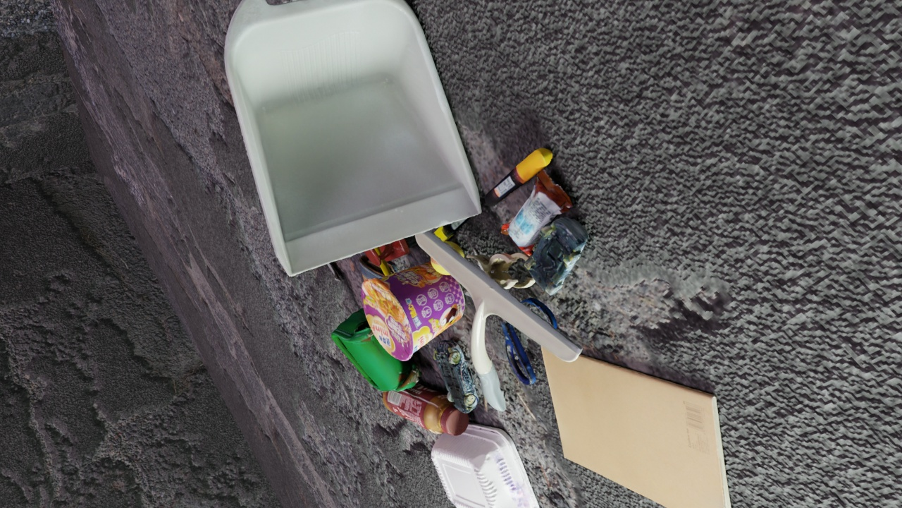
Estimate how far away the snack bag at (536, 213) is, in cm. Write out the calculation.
Edges: (559, 185), (512, 240)
Actual size parallel to the image plane ≈ 7.0 cm
Apparent size = √((559 − 512)² + (240 − 185)²) = 72 px
Focal length ≈ 650 px
Depth = focal length × actual size ÷ apparent size = 650 × 7.0 ÷ 72 = 63.2 cm
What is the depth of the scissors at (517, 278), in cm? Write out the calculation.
Edges: (483, 255), (535, 384)
Actual size parallel to the image plane ≈ 15.9 cm
Apparent size = √((535 − 483)² + (384 − 255)²) = 139 px
Depth = focal length × actual size ÷ apparent size = 650 × 15.9 ÷ 139 = 74.4 cm
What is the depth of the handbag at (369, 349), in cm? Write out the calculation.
Edges: (342, 321), (405, 389)
Actual size parallel to the image plane ≈ 14.0 cm
Apparent size = √((405 − 342)² + (389 − 321)²) = 93 px
Depth = focal length × actual size ÷ apparent size = 650 × 14.0 ÷ 93 = 97.8 cm
